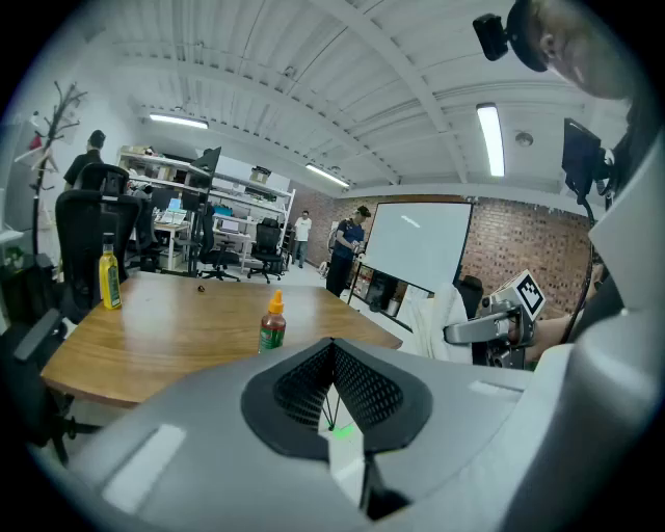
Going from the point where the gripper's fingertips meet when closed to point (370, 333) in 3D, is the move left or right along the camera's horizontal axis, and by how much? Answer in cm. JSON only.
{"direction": "right", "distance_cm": 13.9}

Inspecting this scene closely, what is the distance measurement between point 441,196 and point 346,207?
268.0 centimetres

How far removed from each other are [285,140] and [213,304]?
3696 mm

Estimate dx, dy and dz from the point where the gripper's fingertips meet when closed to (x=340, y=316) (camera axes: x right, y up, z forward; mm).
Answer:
(25, -182, 549)

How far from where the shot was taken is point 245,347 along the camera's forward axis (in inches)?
13.23

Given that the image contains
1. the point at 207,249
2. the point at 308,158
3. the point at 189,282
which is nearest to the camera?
the point at 189,282

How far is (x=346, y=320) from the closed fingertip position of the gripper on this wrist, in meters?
0.561

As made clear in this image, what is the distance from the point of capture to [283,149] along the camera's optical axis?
3.101 m

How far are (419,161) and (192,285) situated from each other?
11.627 feet

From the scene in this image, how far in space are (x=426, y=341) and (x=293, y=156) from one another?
424.1 cm

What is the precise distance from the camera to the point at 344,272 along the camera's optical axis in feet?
7.555

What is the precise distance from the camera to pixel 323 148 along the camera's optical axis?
2895 mm

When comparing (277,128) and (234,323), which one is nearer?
(234,323)

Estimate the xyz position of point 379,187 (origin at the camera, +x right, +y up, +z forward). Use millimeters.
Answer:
(1211, 1925, 3734)

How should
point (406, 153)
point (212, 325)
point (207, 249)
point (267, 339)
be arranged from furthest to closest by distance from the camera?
point (406, 153), point (207, 249), point (212, 325), point (267, 339)

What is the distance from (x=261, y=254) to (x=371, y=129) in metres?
2.895

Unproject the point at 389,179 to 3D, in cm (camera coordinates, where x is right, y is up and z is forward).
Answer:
(126.6, 186.6, 318.0)

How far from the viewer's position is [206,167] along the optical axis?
1296 mm

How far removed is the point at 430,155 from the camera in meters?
2.143

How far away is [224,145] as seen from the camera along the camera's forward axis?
104.46 inches

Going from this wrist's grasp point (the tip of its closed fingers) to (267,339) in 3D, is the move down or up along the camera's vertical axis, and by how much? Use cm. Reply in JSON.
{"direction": "down", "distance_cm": 7.9}

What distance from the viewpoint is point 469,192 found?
2.130 meters

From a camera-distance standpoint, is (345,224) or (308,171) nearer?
(345,224)

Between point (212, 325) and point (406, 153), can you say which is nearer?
point (212, 325)

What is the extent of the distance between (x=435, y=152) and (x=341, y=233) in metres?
2.132

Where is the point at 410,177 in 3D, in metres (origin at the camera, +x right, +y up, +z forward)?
(1.768, 1.927, 3.088)

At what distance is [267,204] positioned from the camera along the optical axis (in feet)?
10.526
